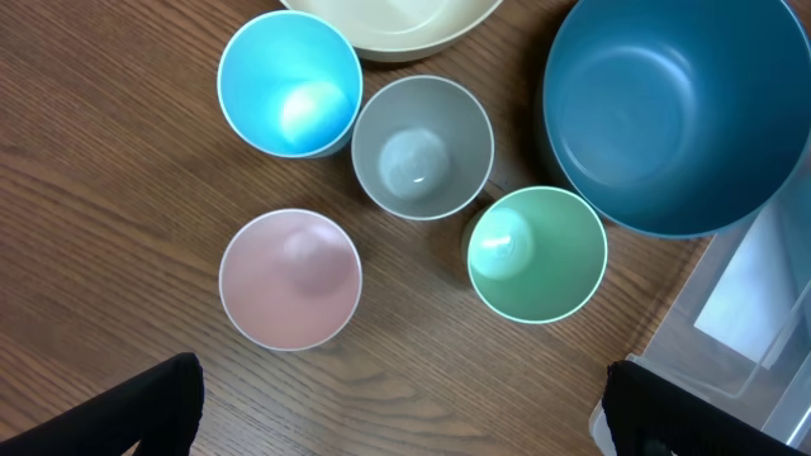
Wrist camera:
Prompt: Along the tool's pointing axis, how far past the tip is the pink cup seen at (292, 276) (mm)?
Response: 179 mm

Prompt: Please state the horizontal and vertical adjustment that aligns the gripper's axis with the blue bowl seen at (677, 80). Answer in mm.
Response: 202 mm to the right and 38 mm up

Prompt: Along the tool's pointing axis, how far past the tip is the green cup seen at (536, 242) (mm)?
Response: 198 mm

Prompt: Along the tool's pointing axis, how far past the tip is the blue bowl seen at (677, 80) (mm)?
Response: 254 mm

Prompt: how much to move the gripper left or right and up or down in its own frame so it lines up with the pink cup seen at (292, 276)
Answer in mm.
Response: 83 mm to the left and 87 mm down

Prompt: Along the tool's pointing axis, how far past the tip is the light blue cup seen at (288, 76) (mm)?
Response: 225 mm

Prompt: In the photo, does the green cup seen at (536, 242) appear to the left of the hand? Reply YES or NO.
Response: NO

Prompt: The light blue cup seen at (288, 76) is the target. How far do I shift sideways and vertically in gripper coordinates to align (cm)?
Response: 8.1 cm to the left and 4.3 cm up

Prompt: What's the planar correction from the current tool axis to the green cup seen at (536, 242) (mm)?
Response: 95 mm to the right and 70 mm down

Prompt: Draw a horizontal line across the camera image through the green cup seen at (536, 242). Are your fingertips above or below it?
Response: below

